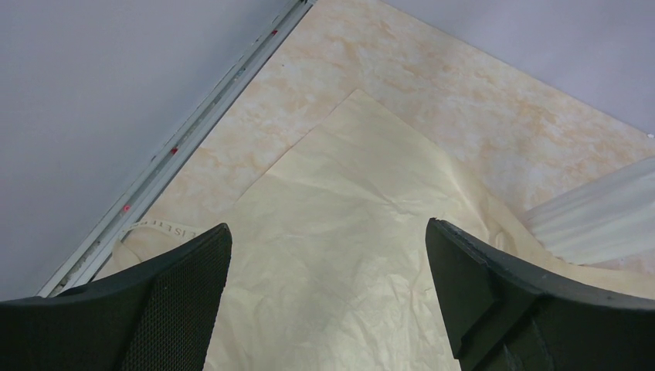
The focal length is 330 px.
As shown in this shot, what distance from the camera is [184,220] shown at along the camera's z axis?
1.264 feet

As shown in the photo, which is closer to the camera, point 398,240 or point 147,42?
point 147,42

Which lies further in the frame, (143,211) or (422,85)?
(422,85)

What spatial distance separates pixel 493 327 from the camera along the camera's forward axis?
89mm

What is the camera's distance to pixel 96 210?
0.396 meters

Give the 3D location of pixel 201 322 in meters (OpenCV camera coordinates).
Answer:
(-0.044, 0.046, 0.112)

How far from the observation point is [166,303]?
0.089m

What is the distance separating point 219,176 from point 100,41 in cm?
18.2

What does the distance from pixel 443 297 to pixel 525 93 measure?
60.3 centimetres

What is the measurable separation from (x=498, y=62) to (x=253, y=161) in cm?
49.7

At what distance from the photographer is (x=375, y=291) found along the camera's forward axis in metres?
0.391

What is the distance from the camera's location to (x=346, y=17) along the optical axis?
58.9 centimetres

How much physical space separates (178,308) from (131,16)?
1.057 ft

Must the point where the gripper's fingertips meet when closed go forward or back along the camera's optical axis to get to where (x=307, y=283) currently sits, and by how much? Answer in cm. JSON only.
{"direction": "forward", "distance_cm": 23.0}

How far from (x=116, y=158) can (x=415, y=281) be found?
0.385 m

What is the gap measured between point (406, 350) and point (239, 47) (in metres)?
0.497

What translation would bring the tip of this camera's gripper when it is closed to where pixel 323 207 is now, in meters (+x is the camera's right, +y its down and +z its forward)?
(-0.012, 0.009, 0.276)

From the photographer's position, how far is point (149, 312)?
80 millimetres

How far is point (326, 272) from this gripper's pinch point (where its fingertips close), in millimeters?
254

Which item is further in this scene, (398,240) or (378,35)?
(378,35)

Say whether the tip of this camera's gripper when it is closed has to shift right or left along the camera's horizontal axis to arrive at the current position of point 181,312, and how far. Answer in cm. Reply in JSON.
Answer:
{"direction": "left", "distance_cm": 4.4}

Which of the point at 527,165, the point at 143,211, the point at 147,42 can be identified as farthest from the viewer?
the point at 527,165

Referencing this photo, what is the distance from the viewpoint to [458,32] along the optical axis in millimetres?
621

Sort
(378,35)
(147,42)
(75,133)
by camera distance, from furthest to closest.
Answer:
(378,35) → (147,42) → (75,133)

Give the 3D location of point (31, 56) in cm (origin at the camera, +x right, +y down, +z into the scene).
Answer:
(-22.2, -9.5, 24.4)

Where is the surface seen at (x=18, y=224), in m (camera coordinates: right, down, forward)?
(-0.290, 0.036, 0.304)

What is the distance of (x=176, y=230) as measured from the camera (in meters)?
0.377
